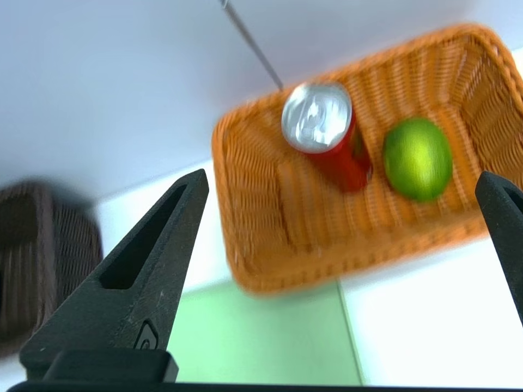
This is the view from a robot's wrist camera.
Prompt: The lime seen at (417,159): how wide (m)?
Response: 0.063 metres.

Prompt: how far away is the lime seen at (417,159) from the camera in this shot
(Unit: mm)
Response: 322 millimetres.

